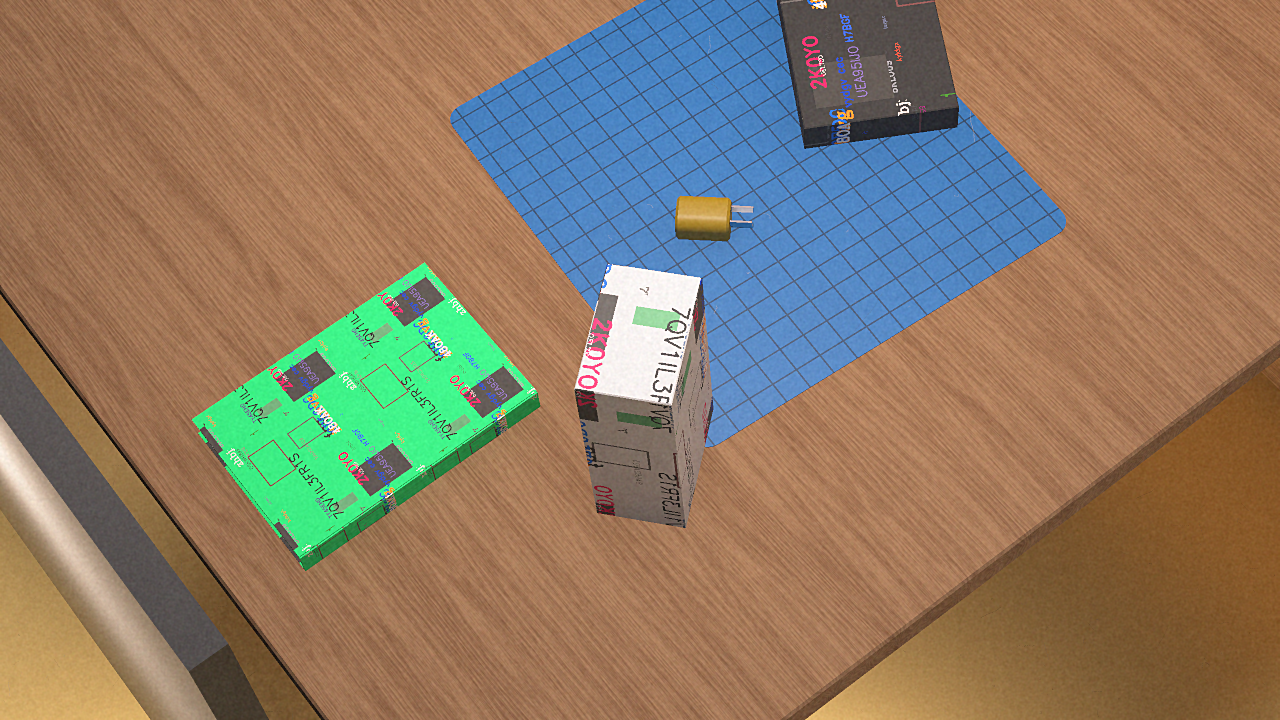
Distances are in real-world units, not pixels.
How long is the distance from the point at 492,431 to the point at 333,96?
0.327 m

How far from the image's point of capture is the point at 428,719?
166.8 centimetres

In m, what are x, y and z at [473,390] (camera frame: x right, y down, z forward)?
(-0.117, 0.021, 1.762)

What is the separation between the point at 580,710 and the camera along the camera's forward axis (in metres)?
1.664

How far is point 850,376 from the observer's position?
1.773m

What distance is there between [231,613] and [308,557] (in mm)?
746

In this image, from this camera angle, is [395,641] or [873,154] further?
[873,154]

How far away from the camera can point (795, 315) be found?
5.903 ft

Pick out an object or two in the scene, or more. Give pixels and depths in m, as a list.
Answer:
- book [366, 415]: 1.758 m

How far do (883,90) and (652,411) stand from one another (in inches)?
15.70

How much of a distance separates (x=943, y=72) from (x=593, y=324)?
411mm

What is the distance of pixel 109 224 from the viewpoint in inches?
73.91

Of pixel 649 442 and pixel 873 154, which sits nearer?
pixel 649 442

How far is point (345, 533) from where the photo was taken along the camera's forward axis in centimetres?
172.5

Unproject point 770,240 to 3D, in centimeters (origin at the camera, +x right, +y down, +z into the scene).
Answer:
(9.5, -8.7, 183.1)

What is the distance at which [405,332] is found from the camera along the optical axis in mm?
1789

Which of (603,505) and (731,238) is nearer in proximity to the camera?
(603,505)

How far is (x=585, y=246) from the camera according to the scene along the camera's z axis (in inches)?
72.41
